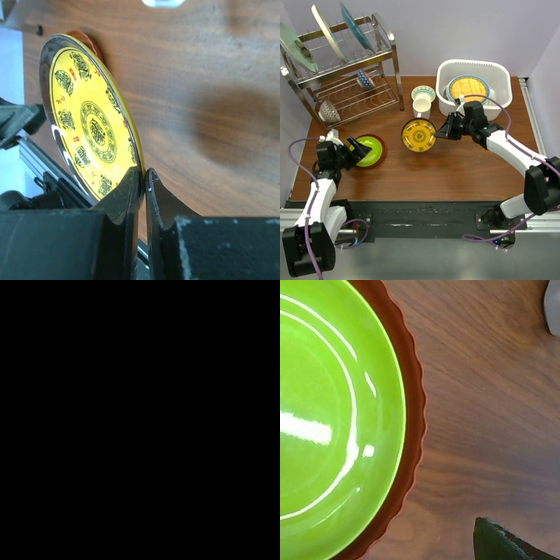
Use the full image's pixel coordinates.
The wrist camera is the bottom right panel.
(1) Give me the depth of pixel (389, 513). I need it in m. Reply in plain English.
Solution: From the viewpoint of this photo, pixel (389, 513) is 0.223 m away.
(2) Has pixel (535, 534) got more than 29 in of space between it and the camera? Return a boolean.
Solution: false
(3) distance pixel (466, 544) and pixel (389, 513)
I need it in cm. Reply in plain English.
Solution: From pixel (466, 544) to pixel (389, 513) it is 11.4 cm.
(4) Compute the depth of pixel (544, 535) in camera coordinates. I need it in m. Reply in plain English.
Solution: Looking through the camera, pixel (544, 535) is about 0.411 m away.
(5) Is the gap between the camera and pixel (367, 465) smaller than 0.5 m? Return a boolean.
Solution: true
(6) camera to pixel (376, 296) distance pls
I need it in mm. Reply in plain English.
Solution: In this image, the depth of pixel (376, 296) is roughly 218 mm.
